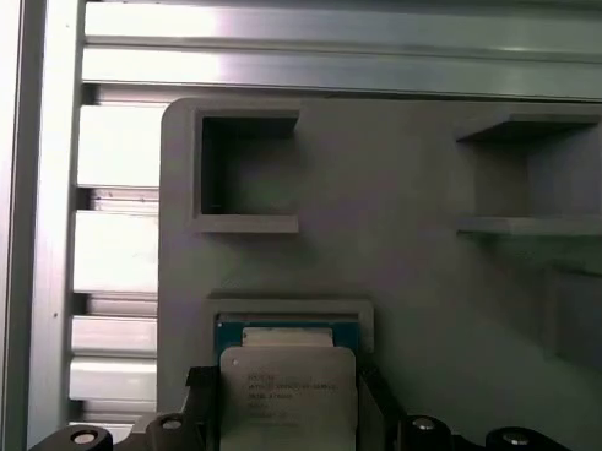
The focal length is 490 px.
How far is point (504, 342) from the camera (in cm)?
17.7
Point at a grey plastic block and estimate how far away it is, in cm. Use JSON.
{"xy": [547, 178], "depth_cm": 16.6}
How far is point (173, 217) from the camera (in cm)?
17.8
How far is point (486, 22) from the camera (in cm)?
18.7
